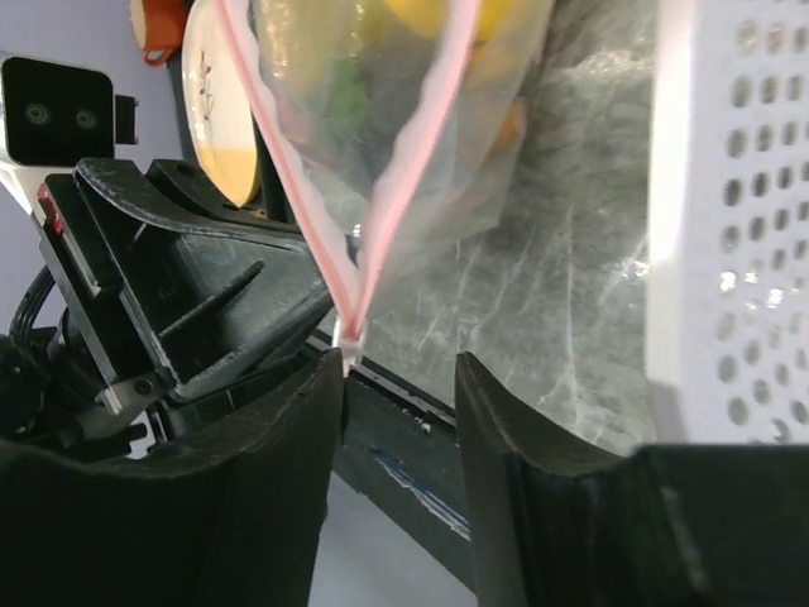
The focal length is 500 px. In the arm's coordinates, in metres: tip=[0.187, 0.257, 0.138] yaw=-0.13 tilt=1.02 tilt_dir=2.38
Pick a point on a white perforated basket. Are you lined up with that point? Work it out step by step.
White perforated basket: pixel (728, 190)
Going straight down, the gripper lands at: (631, 283)
Gap right in the image ≈ 0.058 m
Gap up in the image ≈ 0.053 m
Image right, in the arm's axes = (cos(yaw), sin(yaw)) = (cos(-0.13), sin(-0.13)) = (0.992, -0.130)
Image up, in the arm's axes = (-sin(yaw), cos(yaw)) = (0.130, 0.992)
Move = gap right * image right + gap up * image up = 0.058 * (0.992, -0.130) + 0.053 * (0.130, 0.992) = (0.064, 0.045) m
New position = tip + move = (0.187, 0.257) + (0.064, 0.045) = (0.251, 0.302) m
Distance to move = sqrt(0.064^2 + 0.045^2) = 0.078 m
Lined up (within 0.02 m)? 0.078 >= 0.02, so no
